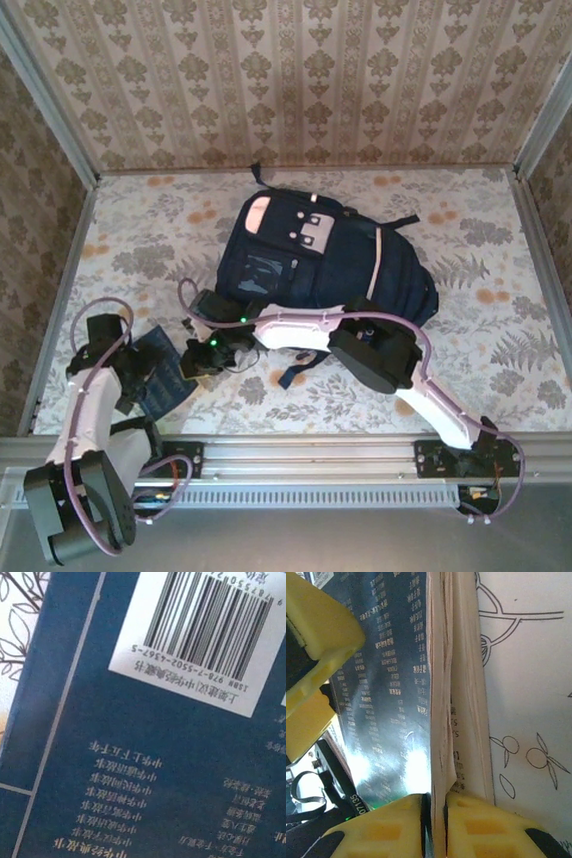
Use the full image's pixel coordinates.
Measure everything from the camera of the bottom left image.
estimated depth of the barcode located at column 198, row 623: 3.4in
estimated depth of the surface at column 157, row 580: 3.2in
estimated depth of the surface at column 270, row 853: 4.0in
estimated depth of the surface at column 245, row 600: 3.5in
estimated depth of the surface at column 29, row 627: 3.2in
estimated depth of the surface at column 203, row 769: 3.6in
